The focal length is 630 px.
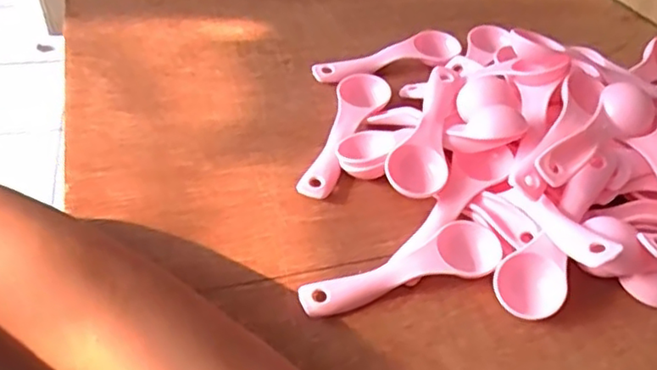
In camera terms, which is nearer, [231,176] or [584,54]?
[231,176]

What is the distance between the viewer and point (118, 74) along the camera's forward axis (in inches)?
18.46

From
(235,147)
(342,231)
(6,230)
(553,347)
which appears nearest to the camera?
(6,230)

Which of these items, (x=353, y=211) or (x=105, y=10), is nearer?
(x=353, y=211)

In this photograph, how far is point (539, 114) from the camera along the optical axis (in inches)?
15.67

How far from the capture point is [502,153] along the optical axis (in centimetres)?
39.1

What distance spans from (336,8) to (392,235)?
0.240 metres

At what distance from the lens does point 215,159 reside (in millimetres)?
413

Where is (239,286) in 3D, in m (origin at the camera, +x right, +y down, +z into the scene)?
(-0.049, 0.055, 0.345)

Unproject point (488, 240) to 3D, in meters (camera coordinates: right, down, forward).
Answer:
(0.091, 0.032, 0.358)

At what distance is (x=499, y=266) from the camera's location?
1.124 ft

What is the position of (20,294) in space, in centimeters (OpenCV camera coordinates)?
(-12.9, 4.6, 26.5)

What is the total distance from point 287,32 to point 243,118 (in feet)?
0.365

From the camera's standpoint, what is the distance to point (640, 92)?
399 mm

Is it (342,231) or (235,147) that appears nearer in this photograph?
(342,231)

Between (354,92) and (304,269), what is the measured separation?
15.0 cm

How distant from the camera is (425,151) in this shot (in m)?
0.382

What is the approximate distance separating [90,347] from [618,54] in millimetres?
474

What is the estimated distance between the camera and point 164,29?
51.4 cm

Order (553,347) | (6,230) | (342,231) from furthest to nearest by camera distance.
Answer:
(342,231), (553,347), (6,230)

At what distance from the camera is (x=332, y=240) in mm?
373

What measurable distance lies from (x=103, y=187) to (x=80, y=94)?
0.091 m

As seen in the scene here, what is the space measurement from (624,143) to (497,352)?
16.0cm
